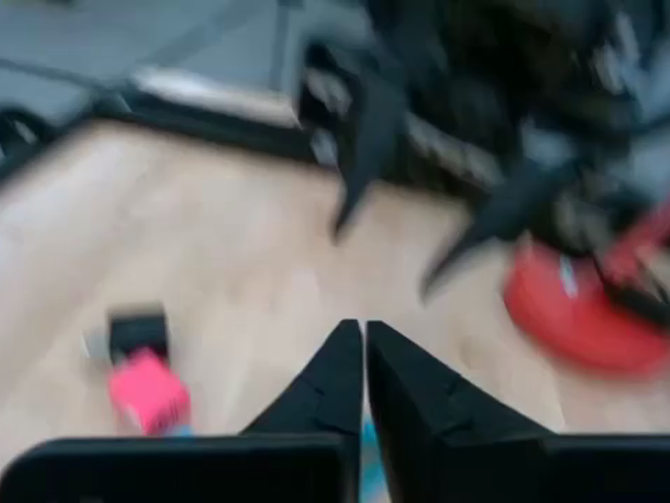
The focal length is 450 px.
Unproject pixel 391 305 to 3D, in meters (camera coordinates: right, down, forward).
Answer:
(0.049, 0.047, 0.393)

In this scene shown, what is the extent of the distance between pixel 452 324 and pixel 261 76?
2637 millimetres

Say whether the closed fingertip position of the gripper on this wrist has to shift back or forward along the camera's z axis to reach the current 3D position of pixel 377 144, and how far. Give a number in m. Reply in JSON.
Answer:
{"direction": "forward", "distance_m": 0.091}

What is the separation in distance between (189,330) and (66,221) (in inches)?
6.98

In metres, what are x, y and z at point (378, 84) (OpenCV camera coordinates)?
(0.020, -0.076, 0.208)

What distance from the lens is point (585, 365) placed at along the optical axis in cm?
36.7

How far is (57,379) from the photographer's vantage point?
0.293 m

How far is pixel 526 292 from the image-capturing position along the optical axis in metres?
0.403

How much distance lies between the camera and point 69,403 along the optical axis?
0.925ft

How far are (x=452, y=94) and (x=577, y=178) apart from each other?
0.225 feet

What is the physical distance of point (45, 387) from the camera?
0.287 m

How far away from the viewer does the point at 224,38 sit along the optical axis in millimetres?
3113

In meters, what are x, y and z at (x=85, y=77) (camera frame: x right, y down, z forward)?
(-1.386, -0.967, 2.457)

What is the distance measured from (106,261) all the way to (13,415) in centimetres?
14.3

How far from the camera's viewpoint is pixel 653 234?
37.7cm

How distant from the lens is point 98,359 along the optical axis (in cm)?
30.9

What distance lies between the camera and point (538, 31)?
0.193m

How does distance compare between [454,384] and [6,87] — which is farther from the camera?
[6,87]

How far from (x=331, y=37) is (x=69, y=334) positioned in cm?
27.1

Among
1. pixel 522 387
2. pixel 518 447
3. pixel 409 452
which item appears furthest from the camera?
pixel 522 387

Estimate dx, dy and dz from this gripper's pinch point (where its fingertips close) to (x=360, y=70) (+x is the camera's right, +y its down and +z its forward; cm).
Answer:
(0.6, -10.6, 10.6)

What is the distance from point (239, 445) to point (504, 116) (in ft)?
0.706

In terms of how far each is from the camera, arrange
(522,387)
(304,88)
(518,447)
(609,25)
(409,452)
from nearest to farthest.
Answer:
1. (518,447)
2. (409,452)
3. (609,25)
4. (304,88)
5. (522,387)

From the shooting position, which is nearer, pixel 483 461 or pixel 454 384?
pixel 483 461

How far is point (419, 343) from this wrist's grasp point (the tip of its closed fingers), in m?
0.270

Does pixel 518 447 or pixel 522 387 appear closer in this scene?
pixel 518 447

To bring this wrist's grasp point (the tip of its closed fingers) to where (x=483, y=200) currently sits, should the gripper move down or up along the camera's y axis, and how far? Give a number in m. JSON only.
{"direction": "up", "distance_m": 0.042}
